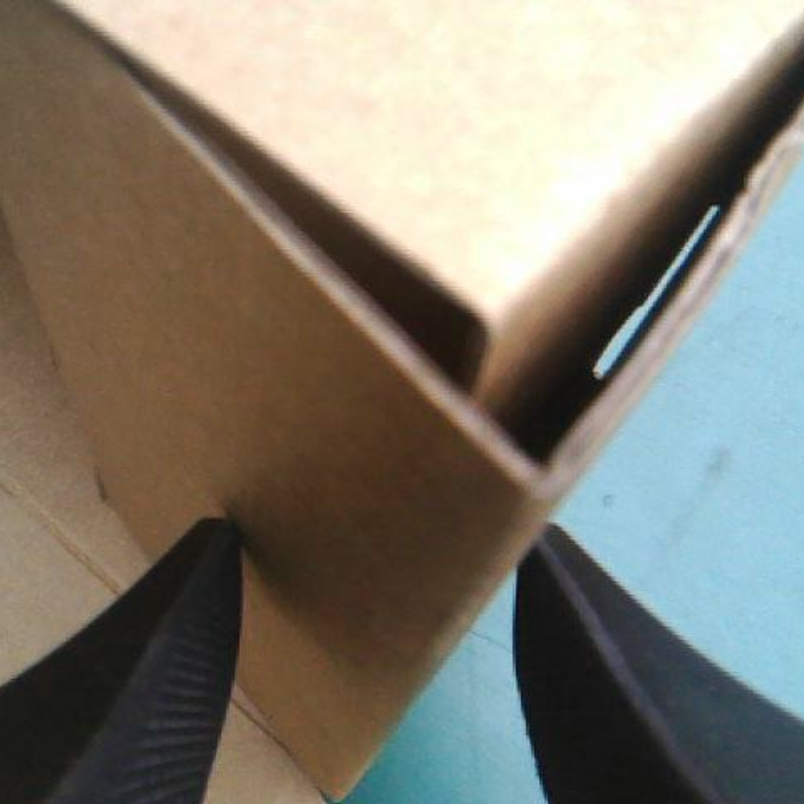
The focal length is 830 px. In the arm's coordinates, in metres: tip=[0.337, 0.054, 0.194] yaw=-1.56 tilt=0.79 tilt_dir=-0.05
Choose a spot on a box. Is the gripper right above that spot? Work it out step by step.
Box: at (339, 335)
Spot straight below the gripper: (378, 580)
Error right in the picture ~ -0.008 m
Error up in the picture ~ 0.008 m
Picture right, in the arm's axes = (cos(yaw), sin(yaw)) = (cos(-1.56), sin(-1.56)) = (0.011, -1.000)
Picture up, in the arm's axes = (-sin(yaw), cos(yaw)) = (1.000, 0.011)
Move = error right * picture right + error up * picture up = -0.008 * (0.011, -1.000) + 0.008 * (1.000, 0.011) = (0.008, 0.008) m
Target = tip + move = (0.337, 0.054) + (0.008, 0.008) = (0.345, 0.062) m
Distance to move = sqrt(0.008**2 + 0.008**2) = 0.011 m
Lined up (within 0.02 m)? 0.011 < 0.02, so yes
